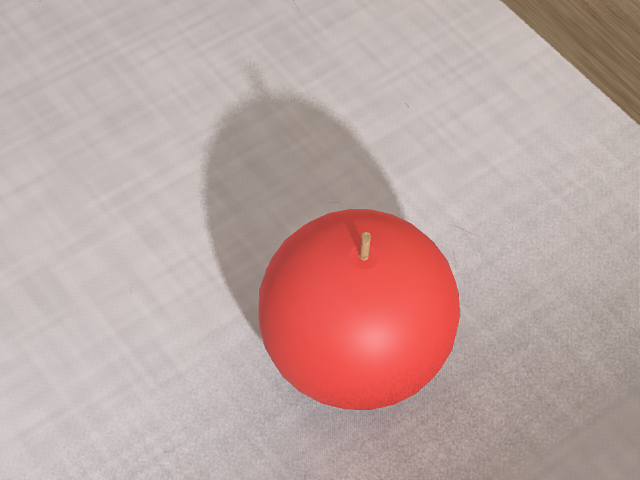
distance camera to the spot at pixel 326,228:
42.1 centimeters
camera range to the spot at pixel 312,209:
48.8 centimeters
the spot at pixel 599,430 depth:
44.4 centimeters
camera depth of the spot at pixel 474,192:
49.5 centimeters
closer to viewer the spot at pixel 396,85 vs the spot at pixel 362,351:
The spot at pixel 362,351
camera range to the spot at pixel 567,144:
50.8 centimeters
